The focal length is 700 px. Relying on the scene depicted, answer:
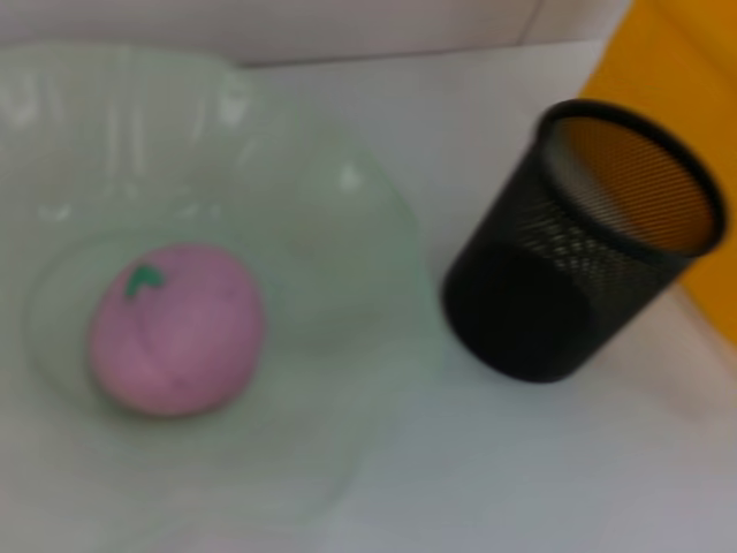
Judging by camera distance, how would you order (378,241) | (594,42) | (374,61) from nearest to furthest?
(378,241) < (374,61) < (594,42)

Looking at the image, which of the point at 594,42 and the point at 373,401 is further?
the point at 594,42

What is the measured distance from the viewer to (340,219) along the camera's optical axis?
311 millimetres

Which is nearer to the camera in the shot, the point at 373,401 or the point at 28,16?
the point at 373,401

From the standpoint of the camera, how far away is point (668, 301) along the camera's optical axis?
388 mm

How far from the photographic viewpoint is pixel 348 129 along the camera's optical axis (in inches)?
15.49

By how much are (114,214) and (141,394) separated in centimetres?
10.5

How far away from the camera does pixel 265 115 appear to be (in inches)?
12.41

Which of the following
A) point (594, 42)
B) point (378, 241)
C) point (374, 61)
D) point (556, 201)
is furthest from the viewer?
point (594, 42)

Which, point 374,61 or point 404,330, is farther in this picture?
point 374,61

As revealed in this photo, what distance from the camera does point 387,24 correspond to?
16.49 inches

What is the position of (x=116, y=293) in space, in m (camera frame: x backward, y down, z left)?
(-0.244, 0.005, 0.084)

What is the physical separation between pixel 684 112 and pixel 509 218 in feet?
0.48

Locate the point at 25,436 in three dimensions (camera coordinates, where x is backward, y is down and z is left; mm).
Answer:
(-247, 55, 117)

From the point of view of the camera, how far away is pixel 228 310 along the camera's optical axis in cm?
24.1

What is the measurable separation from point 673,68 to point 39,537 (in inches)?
13.90

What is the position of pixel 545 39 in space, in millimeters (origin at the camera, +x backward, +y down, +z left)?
(-504, -171, -131)

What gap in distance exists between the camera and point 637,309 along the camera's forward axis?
11.38 inches

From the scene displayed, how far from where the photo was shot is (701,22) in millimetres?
339

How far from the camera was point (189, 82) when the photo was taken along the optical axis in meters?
0.31

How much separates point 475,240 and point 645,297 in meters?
0.08

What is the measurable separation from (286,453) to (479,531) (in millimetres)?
83

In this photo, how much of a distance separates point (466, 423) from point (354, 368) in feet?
0.21
